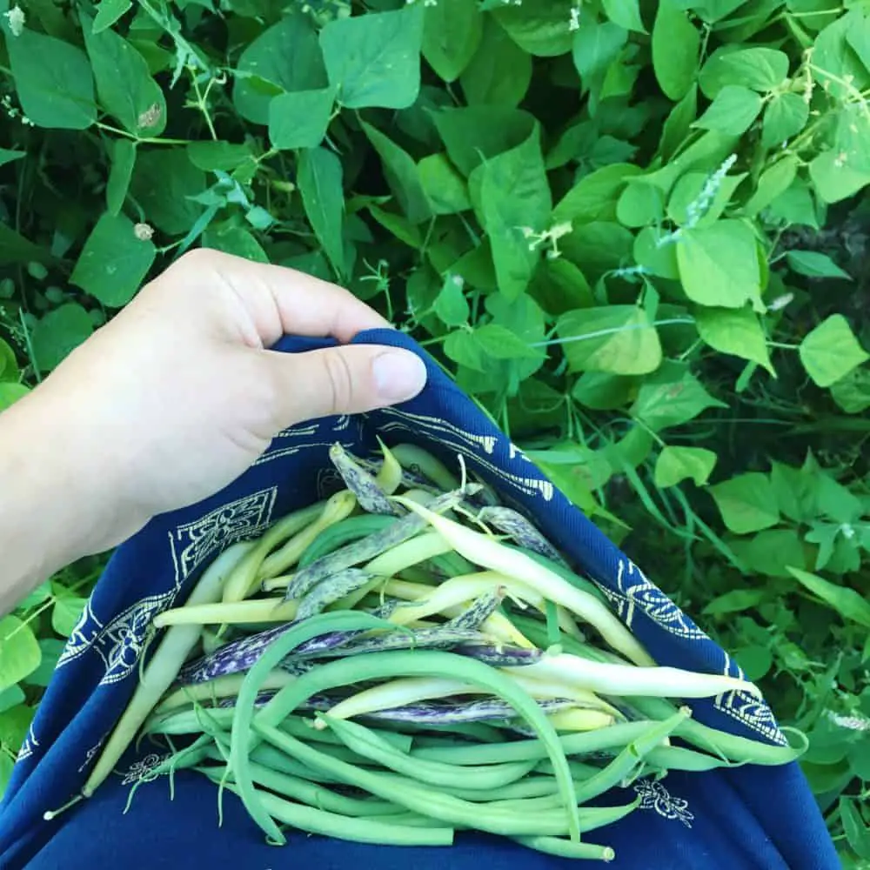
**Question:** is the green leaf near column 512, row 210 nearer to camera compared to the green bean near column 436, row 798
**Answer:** no

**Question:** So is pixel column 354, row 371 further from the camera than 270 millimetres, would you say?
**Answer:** yes

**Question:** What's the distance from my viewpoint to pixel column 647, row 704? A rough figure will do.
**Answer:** Maybe 527 millimetres.

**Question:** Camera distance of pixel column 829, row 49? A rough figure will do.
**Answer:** About 580 millimetres.

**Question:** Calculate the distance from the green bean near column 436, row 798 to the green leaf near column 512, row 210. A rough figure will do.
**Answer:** About 283 millimetres, straight-line.

